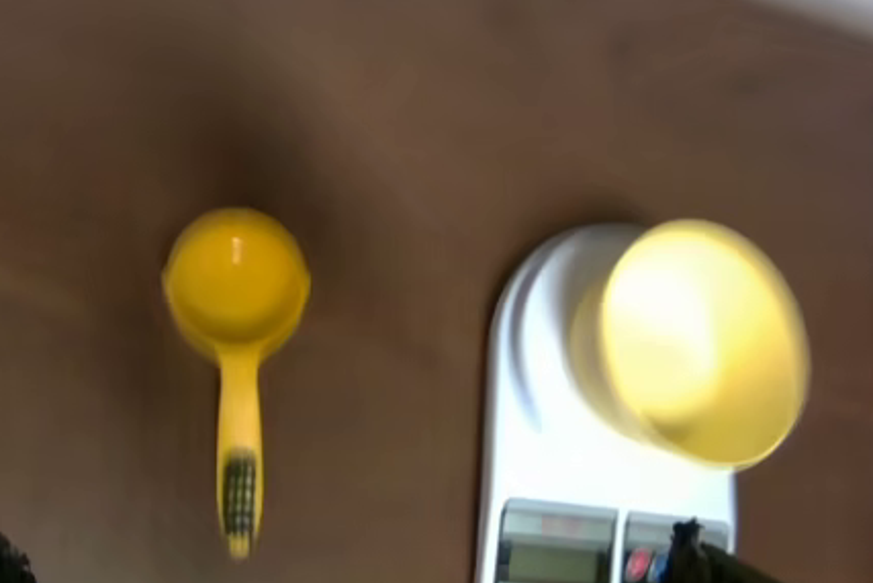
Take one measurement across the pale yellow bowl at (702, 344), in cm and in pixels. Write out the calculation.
Actual size ≈ 11.2 cm
Edge pixels: (608, 278), (797, 418)
Size in pixels = √((797 − 608)² + (418 − 278)²) = 235 px
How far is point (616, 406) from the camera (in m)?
0.31
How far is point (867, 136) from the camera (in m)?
0.52
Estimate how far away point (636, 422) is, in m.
0.30
